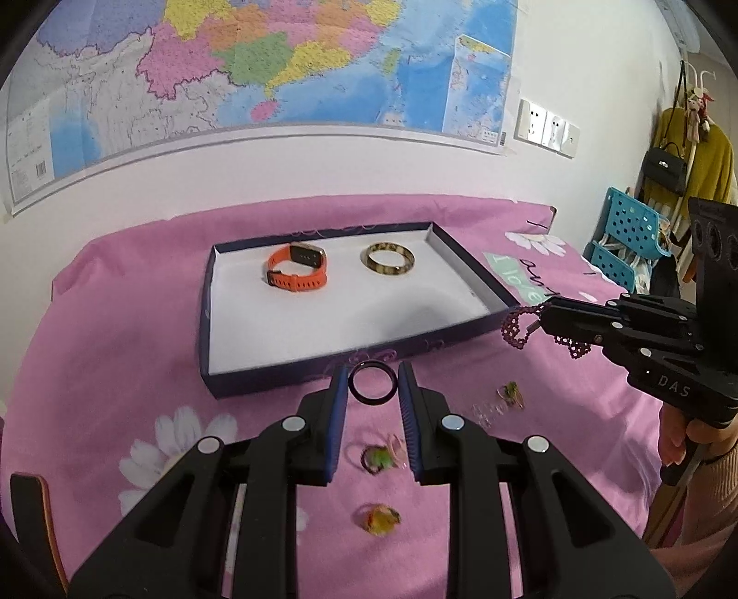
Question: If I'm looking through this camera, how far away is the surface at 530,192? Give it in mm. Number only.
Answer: 563

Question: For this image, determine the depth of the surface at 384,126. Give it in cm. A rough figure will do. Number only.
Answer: 37

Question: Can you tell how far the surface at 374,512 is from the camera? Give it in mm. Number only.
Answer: 134

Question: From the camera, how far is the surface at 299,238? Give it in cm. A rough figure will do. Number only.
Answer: 34

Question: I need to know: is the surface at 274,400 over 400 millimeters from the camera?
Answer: No.

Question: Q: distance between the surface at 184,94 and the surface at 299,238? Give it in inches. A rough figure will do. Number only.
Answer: 10

